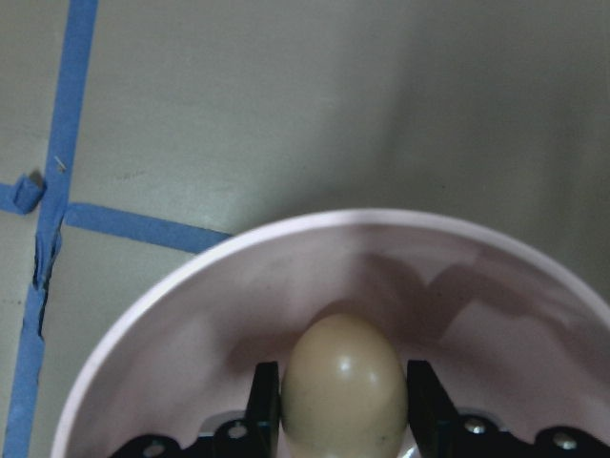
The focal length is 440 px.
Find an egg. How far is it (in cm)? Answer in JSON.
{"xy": [344, 385], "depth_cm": 13.7}
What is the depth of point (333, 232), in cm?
13.1
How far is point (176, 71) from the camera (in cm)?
15.8
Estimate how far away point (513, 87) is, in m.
0.16
